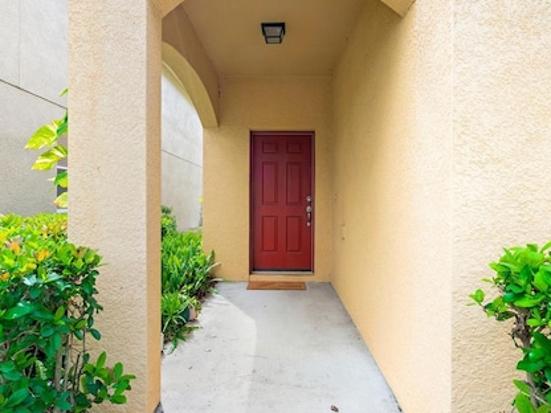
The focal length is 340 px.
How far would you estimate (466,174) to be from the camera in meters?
1.60

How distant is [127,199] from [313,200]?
144 inches

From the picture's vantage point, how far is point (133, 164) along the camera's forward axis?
1970 millimetres

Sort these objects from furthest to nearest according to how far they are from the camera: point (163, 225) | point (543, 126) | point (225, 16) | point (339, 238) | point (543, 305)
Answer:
point (163, 225) → point (339, 238) → point (225, 16) → point (543, 126) → point (543, 305)

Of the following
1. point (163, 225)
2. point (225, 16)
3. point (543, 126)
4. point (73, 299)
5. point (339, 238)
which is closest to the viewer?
point (543, 126)

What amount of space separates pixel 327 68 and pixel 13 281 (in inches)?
179

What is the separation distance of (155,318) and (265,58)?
3.70 metres

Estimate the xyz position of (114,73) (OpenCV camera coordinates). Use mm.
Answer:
(-938, -777, 1973)

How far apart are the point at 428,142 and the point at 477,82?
35 centimetres

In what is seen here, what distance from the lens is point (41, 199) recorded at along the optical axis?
19.4 ft

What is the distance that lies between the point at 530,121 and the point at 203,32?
11.3 feet

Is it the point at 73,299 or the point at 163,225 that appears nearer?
the point at 73,299

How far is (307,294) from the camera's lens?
4.63 metres

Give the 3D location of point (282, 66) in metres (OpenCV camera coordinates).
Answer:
(0.11, -2.00, 4.81)

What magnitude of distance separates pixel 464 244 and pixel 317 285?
3.64 meters

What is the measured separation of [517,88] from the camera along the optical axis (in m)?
1.60

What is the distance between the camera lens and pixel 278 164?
5.53 meters

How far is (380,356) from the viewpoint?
2588mm

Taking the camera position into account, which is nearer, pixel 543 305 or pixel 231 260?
pixel 543 305

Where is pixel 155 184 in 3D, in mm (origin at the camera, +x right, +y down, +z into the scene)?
(-756, -137, 2130)

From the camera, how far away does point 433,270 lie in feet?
5.75

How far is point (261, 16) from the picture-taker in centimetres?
350
